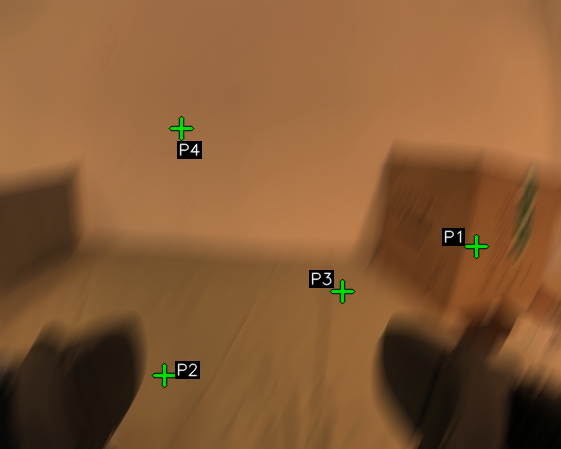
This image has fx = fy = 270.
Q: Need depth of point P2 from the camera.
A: approx. 0.468 m
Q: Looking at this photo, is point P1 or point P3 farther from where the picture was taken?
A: point P3
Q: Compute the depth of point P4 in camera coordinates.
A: approx. 1.072 m
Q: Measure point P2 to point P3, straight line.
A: approx. 0.628 m
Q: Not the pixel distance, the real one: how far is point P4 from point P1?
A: approx. 1.198 m
